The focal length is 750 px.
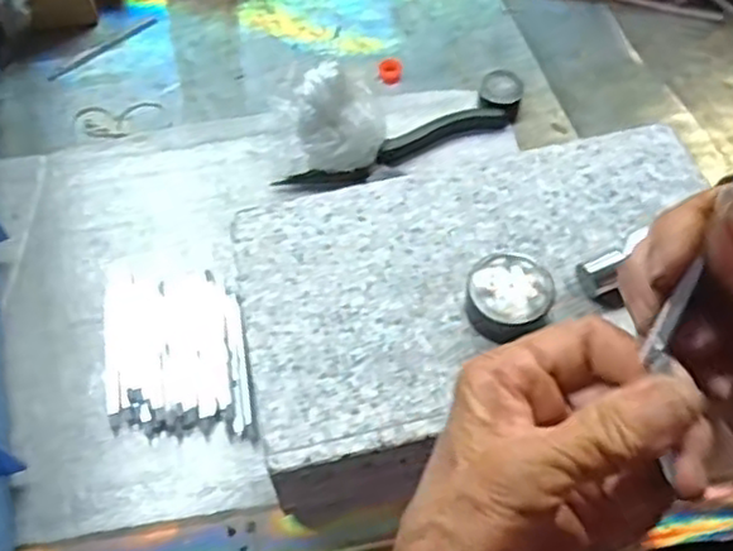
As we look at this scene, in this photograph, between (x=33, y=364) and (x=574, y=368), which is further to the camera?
(x=33, y=364)

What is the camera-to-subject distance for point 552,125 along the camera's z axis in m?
0.51

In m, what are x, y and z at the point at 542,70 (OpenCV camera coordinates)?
(0.127, -0.148, 0.540)

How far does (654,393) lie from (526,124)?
0.33 metres

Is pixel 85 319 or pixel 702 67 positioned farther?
pixel 702 67

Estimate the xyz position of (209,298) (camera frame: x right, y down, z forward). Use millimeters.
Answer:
(-94, 14, 447)

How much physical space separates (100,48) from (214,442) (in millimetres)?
341

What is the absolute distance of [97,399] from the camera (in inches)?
16.50

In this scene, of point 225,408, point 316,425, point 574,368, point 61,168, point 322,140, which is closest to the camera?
point 574,368

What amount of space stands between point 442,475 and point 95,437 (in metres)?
0.25

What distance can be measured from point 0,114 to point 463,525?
0.48m

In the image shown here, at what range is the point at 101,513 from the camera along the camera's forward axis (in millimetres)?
386

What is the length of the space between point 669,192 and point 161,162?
12.66 inches

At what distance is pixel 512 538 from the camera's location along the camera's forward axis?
208 millimetres

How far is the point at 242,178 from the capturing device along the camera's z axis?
1.626 ft

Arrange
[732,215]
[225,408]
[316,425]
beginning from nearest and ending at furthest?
[732,215]
[316,425]
[225,408]

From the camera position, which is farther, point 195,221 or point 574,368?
point 195,221

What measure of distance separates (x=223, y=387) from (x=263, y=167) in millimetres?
157

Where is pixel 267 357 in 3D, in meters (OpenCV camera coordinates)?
(-0.046, 0.038, 0.347)

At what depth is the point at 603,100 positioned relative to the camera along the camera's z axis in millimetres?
527

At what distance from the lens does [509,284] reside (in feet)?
1.11

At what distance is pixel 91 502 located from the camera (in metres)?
0.39

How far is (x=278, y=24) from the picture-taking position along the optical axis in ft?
1.90
